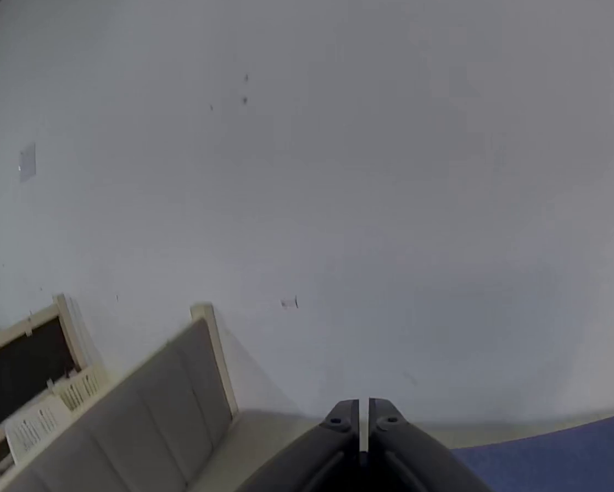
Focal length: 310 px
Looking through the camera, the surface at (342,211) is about 74.0 centimetres away.
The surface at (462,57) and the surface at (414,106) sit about 16.8 centimetres from each other.
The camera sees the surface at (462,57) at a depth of 57.4 centimetres.
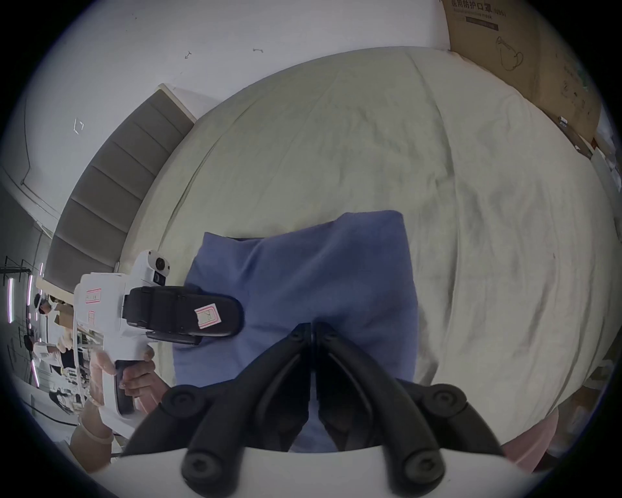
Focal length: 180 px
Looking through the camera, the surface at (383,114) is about 21.3 centimetres away.
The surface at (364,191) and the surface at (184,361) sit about 28.1 centimetres from each other.
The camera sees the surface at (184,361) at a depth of 15.8 centimetres.
